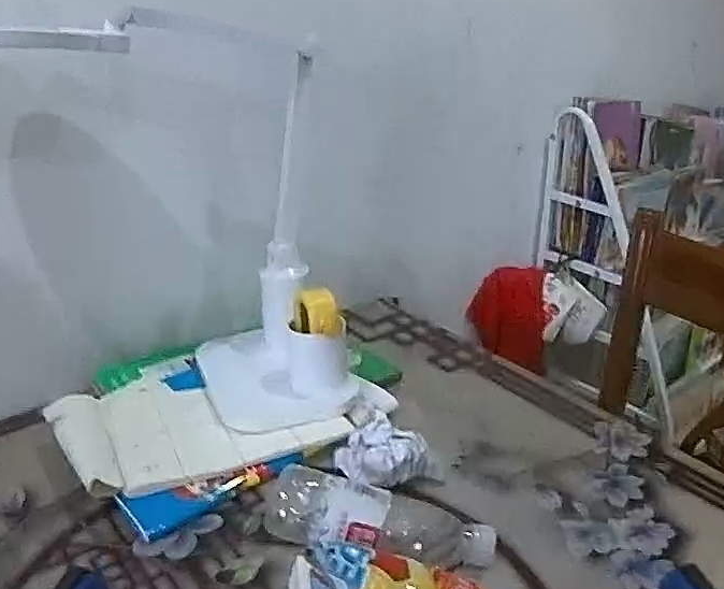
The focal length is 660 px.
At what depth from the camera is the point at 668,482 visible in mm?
564

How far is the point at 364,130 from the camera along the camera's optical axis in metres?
0.89

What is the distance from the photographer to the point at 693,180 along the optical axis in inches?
50.65

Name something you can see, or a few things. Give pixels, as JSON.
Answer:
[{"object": "crushed clear plastic bottle", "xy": [379, 519]}, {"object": "white desk lamp", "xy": [283, 313]}]

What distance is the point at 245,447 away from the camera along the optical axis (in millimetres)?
582

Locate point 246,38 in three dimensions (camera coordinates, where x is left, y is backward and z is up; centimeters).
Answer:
(11.3, -61.1, 25.3)

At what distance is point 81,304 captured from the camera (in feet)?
2.33

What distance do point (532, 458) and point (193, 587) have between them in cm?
33.8

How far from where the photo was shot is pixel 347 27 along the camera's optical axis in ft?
2.68

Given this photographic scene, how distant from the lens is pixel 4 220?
0.62 m

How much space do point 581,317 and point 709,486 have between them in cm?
56.7

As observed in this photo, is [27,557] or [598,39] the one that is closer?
[27,557]

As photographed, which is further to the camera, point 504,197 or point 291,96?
point 504,197

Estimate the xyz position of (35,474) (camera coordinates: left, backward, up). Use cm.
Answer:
(32.2, -57.6, -16.7)

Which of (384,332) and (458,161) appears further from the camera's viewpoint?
(458,161)

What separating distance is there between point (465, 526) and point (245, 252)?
1.563 ft

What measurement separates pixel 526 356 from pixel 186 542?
2.555ft

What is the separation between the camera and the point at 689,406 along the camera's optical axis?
3.794ft
